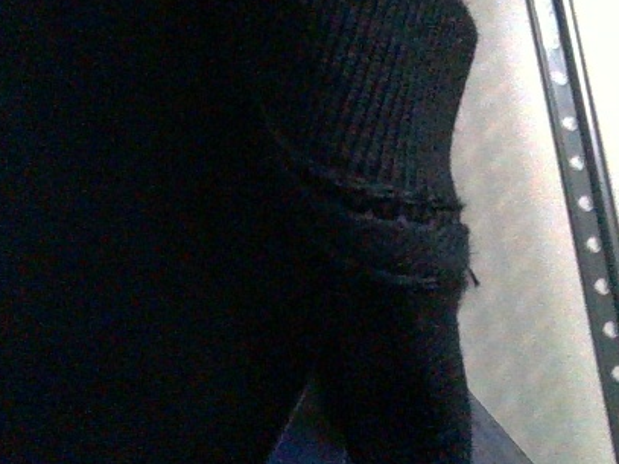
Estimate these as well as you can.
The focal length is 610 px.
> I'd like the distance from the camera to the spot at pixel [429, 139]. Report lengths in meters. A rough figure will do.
Roughly 0.06 meters.
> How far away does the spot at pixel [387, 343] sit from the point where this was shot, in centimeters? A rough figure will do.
Roughly 7 centimeters.
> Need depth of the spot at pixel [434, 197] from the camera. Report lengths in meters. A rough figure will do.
Roughly 0.06 meters.
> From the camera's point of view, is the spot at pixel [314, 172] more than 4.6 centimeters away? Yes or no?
Yes.
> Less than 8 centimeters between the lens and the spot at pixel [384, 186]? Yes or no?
Yes.
